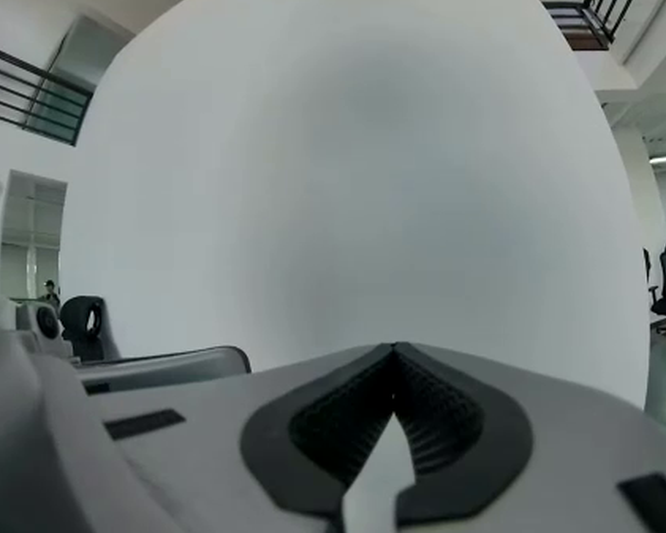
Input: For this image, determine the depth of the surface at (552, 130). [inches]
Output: 6.7
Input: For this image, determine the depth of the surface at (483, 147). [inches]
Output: 8.5
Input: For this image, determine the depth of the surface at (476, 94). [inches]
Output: 8.3
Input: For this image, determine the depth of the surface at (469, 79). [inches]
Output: 8.4
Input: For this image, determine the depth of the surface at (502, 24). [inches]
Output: 6.9
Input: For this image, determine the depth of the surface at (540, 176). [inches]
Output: 7.3
